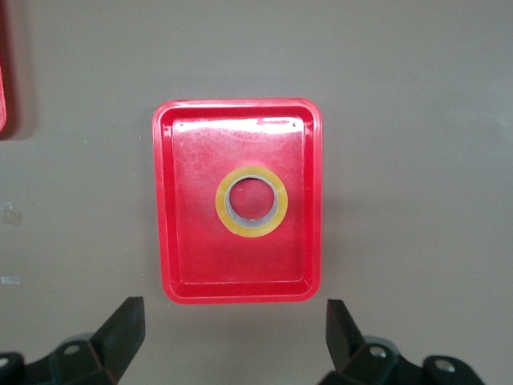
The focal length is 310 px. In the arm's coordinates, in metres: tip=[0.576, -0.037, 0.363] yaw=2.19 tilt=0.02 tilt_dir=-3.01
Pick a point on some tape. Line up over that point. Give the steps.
Tape: pixel (243, 226)
Spot straight below the gripper: (248, 207)
Error right in the image ~ -0.007 m
Error up in the image ~ -0.022 m
Image right, in the arm's axes = (cos(yaw), sin(yaw)) = (cos(2.19), sin(2.19)) = (-0.580, 0.814)
Image up, in the arm's axes = (-sin(yaw), cos(yaw)) = (-0.814, -0.580)
Move = error right * image right + error up * image up = -0.007 * (-0.580, 0.814) + (-0.022) * (-0.814, -0.580) = (0.022, 0.007) m
New position = tip + move = (0.576, -0.037) + (0.022, 0.007) = (0.598, -0.030) m
Length of the move = sqrt(0.022**2 + 0.007**2) = 0.023 m
Lined up already (within 0.02 m)? 0.023 >= 0.02, so no
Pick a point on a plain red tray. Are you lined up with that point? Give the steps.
Plain red tray: pixel (205, 139)
Spot straight below the gripper: (248, 207)
Error right in the image ~ -0.069 m
Error up in the image ~ 0.115 m
Image right, in the arm's axes = (cos(yaw), sin(yaw)) = (cos(2.19), sin(2.19)) = (-0.580, 0.814)
Image up, in the arm's axes = (-sin(yaw), cos(yaw)) = (-0.814, -0.580)
Move = error right * image right + error up * image up = -0.069 * (-0.580, 0.814) + 0.115 * (-0.814, -0.580) = (-0.054, -0.123) m
New position = tip + move = (0.576, -0.037) + (-0.054, -0.123) = (0.522, -0.160) m
Length of the move = sqrt((-0.054)**2 + (-0.123)**2) = 0.134 m
Lined up (within 0.02 m)? 0.134 >= 0.02, so no
